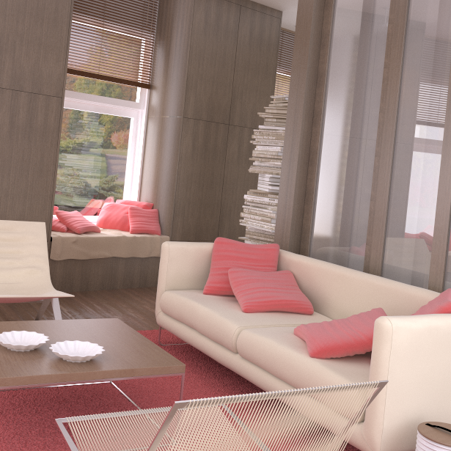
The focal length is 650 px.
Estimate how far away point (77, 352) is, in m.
2.929
